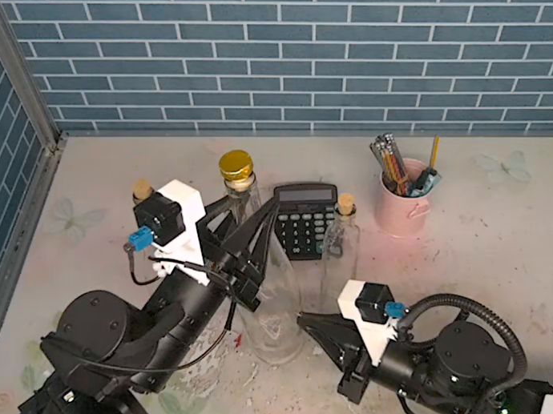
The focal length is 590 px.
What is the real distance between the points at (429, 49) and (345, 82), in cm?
17.6
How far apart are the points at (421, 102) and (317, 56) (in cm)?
24.9
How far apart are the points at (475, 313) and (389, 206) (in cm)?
54.3
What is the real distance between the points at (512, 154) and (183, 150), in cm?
68.1
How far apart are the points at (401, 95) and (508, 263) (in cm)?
39.6
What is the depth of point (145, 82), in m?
1.17
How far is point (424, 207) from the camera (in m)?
1.00
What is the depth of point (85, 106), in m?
1.22
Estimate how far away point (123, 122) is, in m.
1.25
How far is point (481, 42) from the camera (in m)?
1.10
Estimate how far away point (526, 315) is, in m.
0.98
